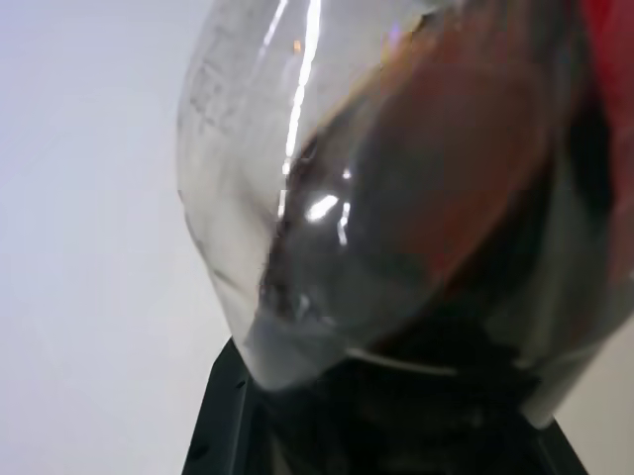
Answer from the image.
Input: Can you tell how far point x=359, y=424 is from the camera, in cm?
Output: 6.7 centimetres
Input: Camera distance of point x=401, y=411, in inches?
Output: 2.7 inches
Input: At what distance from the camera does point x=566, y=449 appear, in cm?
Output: 7.6 centimetres
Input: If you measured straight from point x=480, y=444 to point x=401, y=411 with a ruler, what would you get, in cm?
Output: 1.9 centimetres
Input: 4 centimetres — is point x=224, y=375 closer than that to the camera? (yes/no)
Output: no
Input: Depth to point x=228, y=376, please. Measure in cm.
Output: 7.6 centimetres
